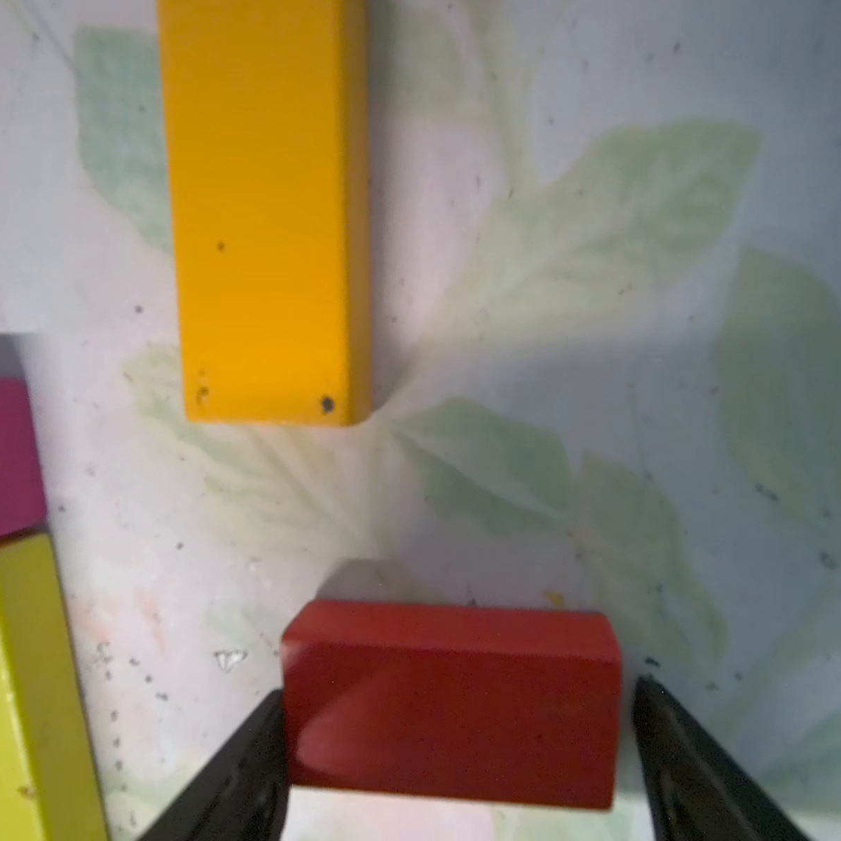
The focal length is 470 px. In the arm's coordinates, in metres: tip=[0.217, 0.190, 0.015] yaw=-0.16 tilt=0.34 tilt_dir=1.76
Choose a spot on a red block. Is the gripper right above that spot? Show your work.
Red block: pixel (454, 701)
Going straight down, the gripper lands at: (469, 701)
Error right in the image ≈ -0.002 m
Error up in the image ≈ 0.009 m
Image right, in the arm's axes = (cos(yaw), sin(yaw)) = (cos(-0.16), sin(-0.16)) = (0.987, -0.159)
Image up, in the arm's axes = (-sin(yaw), cos(yaw)) = (0.159, 0.987)
Move = error right * image right + error up * image up = -0.002 * (0.987, -0.159) + 0.009 * (0.159, 0.987) = (-0.001, 0.009) m
Target = tip + move = (0.217, 0.190) + (-0.001, 0.009) = (0.216, 0.199) m
Length of the move = sqrt((-0.001)^2 + 0.009^2) = 0.009 m
Lined up (within 0.02 m)? 0.009 < 0.02, so yes
